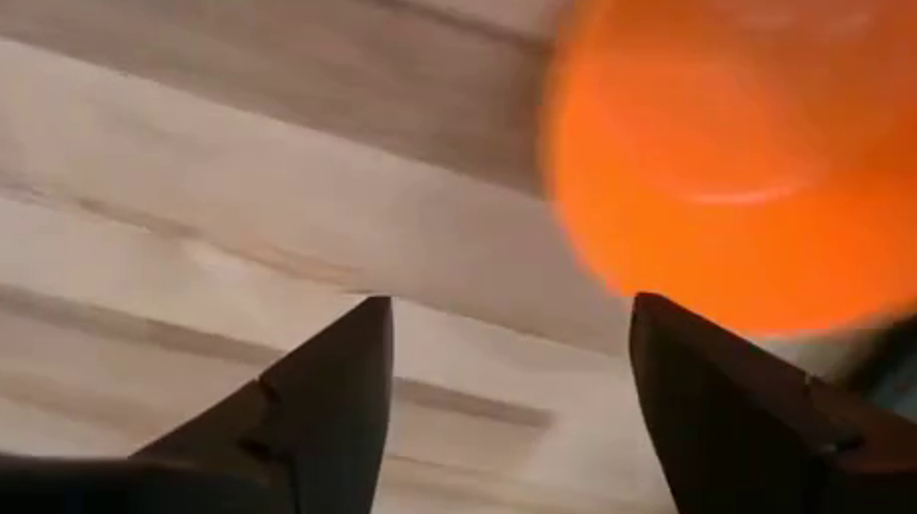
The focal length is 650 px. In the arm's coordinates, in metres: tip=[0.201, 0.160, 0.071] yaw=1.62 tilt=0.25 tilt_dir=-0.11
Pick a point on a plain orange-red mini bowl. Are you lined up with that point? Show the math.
Plain orange-red mini bowl: pixel (816, 142)
Where the gripper would land: (511, 96)
Gap right in the picture ≈ 0.087 m
Gap up in the picture ≈ -0.011 m
Picture right, in the arm's axes = (cos(yaw), sin(yaw)) = (cos(1.62), sin(1.62)) = (-0.049, 0.999)
Picture up, in the arm's axes = (-sin(yaw), cos(yaw)) = (-0.999, -0.049)
Move = gap right × picture right + gap up × picture up = 0.087 × (-0.049, 0.999) + (-0.011) × (-0.999, -0.049) = (0.007, 0.087) m
New position = tip + move = (0.201, 0.160) + (0.007, 0.087) = (0.208, 0.247) m
Length of the move = √(0.007² + 0.087²) = 0.087 m
Lined up (within 0.02 m)? 0.087 ≥ 0.02, so no
